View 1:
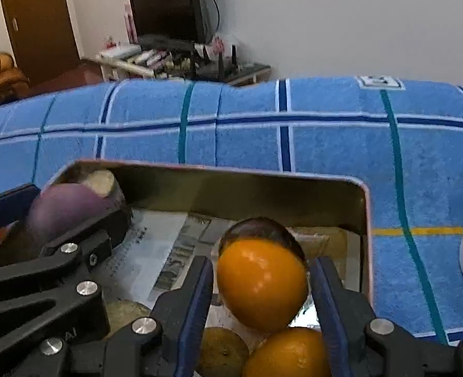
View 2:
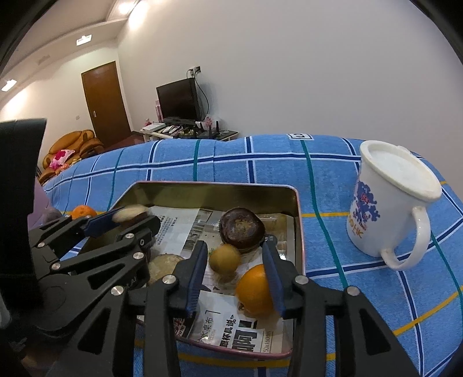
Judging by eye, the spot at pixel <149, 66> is 188 cm from the camera.
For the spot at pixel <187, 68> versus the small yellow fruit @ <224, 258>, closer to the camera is the small yellow fruit @ <224, 258>.
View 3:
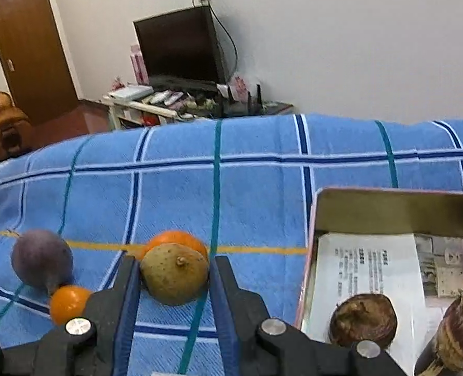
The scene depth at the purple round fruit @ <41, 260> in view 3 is 20 cm.
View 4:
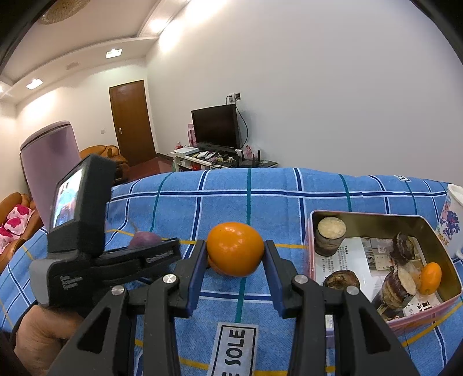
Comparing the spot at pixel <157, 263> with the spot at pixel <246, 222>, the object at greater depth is the spot at pixel <246, 222>.
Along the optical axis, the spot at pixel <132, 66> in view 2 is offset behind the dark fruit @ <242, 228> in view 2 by 206 cm.
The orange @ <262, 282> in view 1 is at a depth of 11 cm.
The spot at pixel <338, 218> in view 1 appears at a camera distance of 18 cm.
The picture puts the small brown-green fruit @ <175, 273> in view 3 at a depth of 12 cm.
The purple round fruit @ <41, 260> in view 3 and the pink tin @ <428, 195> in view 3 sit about 29 cm from each other.
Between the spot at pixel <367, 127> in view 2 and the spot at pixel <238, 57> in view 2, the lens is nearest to the spot at pixel <367, 127> in view 2.
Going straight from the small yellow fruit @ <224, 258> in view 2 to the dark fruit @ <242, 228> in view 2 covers 4 cm.
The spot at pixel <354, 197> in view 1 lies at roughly 16 cm from the camera.
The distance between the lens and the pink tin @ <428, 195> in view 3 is 21 cm.
